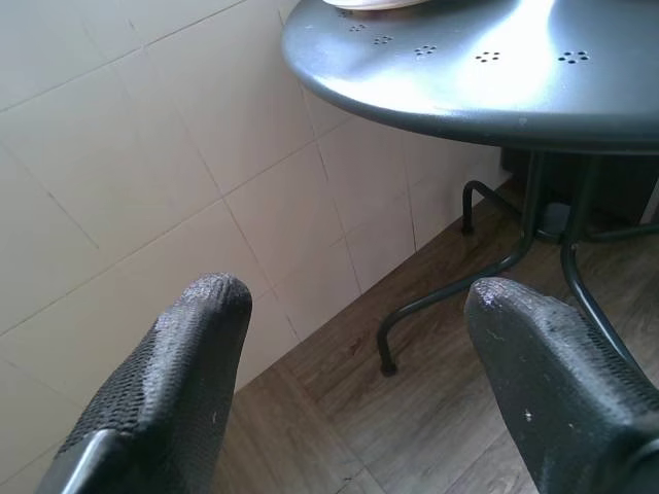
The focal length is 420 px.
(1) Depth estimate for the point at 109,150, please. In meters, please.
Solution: Its depth is about 0.556 metres.
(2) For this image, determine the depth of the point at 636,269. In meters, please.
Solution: Estimated at 0.939 metres.
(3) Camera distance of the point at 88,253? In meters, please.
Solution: The point at 88,253 sits about 0.609 metres away.
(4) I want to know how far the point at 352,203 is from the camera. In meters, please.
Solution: The depth is 0.891 metres.
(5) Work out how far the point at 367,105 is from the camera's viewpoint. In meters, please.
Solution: The point at 367,105 sits about 0.302 metres away.
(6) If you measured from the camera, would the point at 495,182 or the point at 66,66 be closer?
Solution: The point at 66,66, I think.
